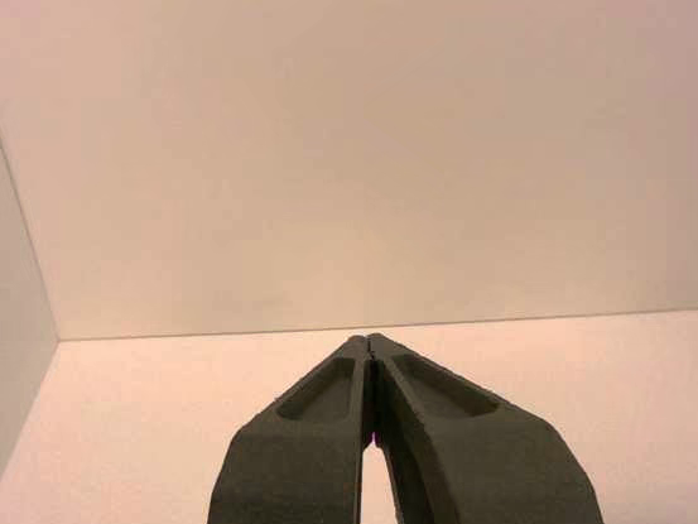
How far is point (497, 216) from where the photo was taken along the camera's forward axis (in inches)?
25.82

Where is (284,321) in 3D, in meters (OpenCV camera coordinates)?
(-0.083, 0.076, 0.701)

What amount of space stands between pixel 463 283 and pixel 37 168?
1.663ft

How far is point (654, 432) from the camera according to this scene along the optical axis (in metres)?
0.611

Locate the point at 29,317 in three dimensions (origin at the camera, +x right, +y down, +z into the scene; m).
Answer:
(-0.354, 0.062, 0.592)

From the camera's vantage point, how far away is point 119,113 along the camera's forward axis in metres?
0.530

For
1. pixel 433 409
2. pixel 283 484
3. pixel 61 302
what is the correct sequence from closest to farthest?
1. pixel 283 484
2. pixel 433 409
3. pixel 61 302

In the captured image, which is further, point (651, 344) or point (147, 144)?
point (651, 344)

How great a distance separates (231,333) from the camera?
0.701m

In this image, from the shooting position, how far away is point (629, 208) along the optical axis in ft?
2.211

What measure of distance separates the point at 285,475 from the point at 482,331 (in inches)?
26.95

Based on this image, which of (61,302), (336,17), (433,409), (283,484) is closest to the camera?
(283,484)

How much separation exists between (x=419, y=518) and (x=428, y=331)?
631 millimetres

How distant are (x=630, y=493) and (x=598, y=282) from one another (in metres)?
0.281

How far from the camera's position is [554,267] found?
0.711m

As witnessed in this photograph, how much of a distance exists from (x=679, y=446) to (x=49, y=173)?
0.728 meters

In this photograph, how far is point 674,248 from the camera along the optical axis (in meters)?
0.720

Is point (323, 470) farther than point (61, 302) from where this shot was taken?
No

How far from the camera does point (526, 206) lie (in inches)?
25.68

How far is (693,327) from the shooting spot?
75.7 centimetres

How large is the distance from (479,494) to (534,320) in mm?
725

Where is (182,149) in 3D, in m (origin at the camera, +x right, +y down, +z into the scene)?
(-0.172, -0.116, 0.558)

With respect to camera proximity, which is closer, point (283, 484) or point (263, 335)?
point (283, 484)
